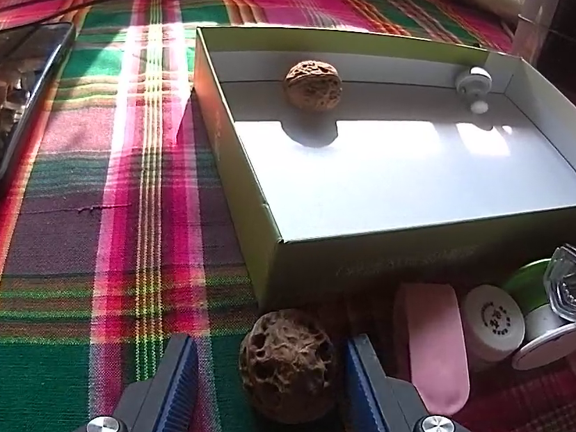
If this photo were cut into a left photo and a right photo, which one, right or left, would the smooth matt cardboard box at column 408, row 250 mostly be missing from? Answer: Left.
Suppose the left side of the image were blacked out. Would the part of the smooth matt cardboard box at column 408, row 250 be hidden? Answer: No.
